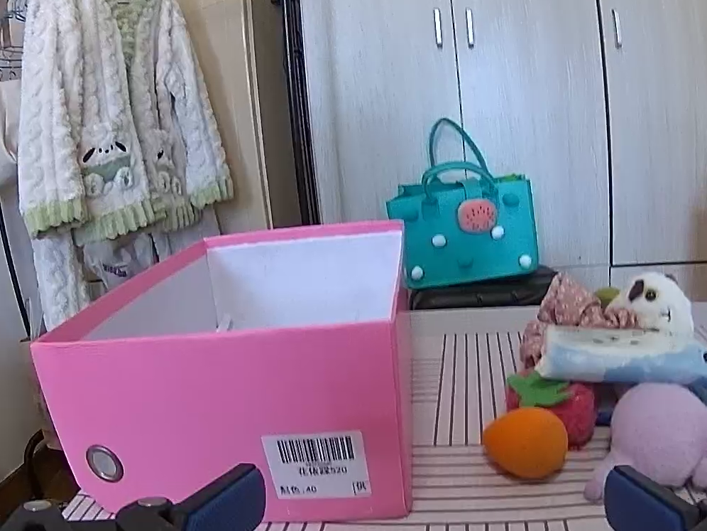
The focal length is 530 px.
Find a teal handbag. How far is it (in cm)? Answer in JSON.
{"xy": [468, 229], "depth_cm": 104.7}
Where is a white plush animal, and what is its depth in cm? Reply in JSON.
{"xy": [657, 300], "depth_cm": 38.8}
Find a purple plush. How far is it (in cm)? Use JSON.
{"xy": [676, 441], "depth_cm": 26.4}
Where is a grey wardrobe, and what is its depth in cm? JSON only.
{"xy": [562, 30], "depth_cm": 106.0}
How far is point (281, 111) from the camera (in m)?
1.356
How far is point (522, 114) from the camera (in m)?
1.141
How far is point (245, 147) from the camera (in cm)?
126.3
